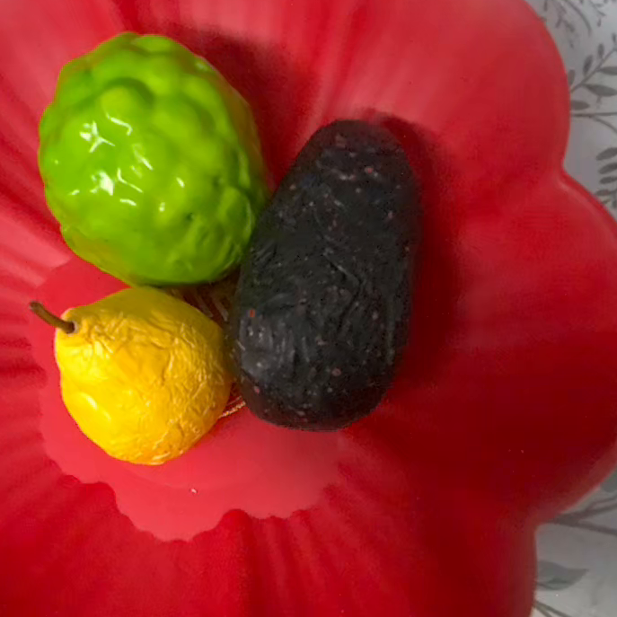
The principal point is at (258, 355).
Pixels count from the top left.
**Question:** Hey, could you tell me where the lime-green scaly ball sits relative to the gripper camera? Give me x, y, z in mm, with the axes defined as x right, y down, z forward.
**Answer:** (-23, -53, 161)

